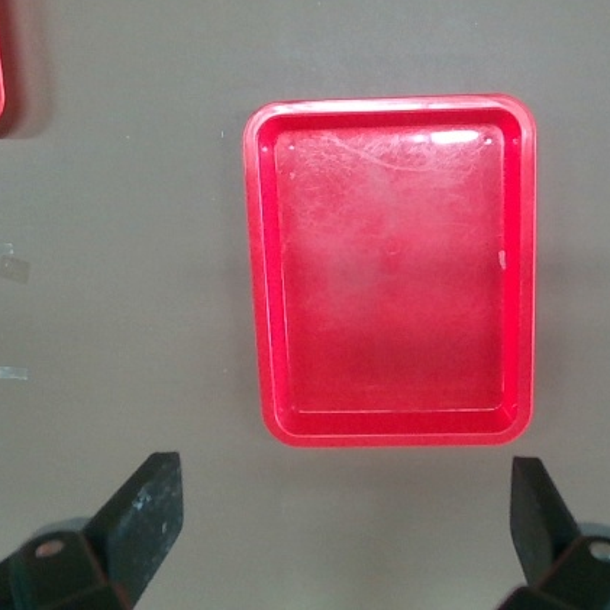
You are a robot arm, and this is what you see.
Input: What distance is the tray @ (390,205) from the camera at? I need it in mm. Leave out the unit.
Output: 545
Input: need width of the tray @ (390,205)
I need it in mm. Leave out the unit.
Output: 265
